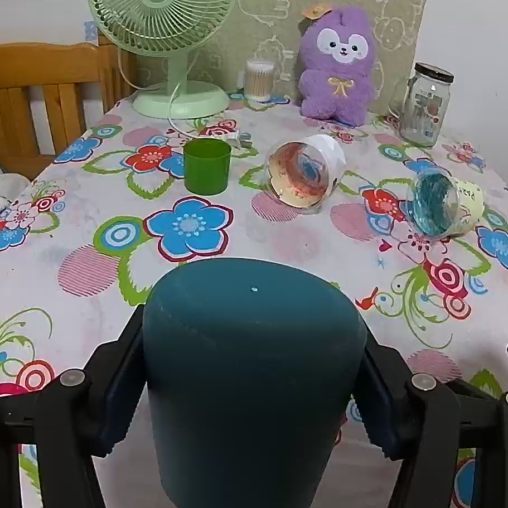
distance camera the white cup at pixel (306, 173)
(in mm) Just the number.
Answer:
408
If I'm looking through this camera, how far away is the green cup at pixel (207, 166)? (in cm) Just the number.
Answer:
34.9
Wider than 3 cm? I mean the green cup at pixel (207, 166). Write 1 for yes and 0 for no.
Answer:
1
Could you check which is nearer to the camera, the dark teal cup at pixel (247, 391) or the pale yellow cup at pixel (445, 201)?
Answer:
dark teal cup
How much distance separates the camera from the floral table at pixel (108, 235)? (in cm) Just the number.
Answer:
30.7
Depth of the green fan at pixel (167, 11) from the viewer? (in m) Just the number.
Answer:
0.392
